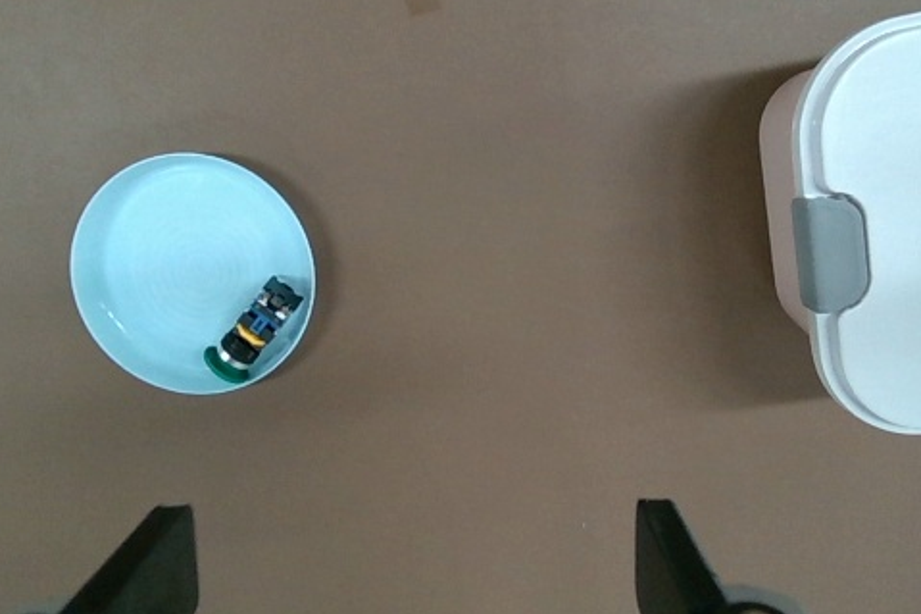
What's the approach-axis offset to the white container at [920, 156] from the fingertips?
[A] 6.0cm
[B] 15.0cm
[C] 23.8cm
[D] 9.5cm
[C] 23.8cm
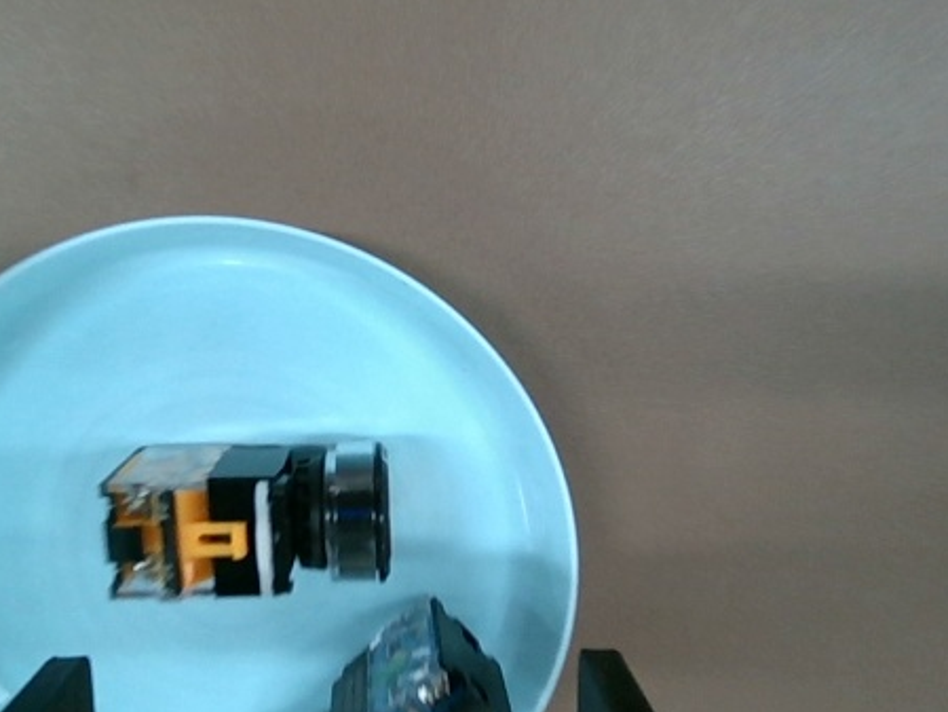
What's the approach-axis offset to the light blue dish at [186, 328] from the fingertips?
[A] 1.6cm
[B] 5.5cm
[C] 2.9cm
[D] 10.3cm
[B] 5.5cm
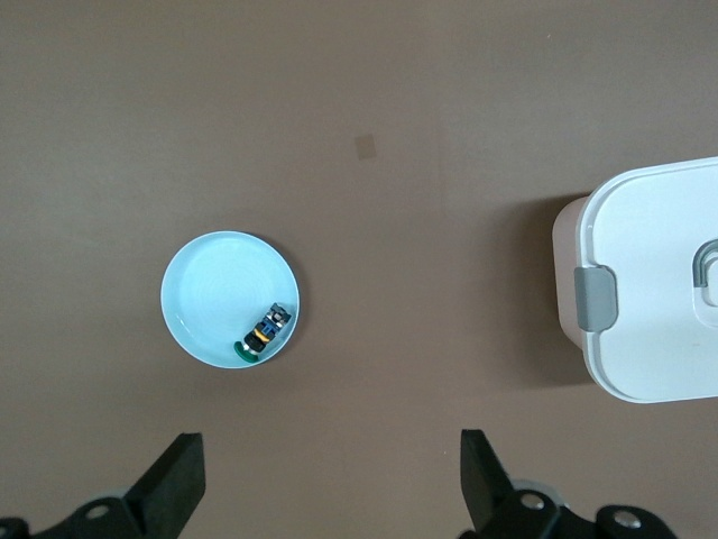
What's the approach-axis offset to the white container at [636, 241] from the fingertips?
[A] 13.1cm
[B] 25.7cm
[B] 25.7cm
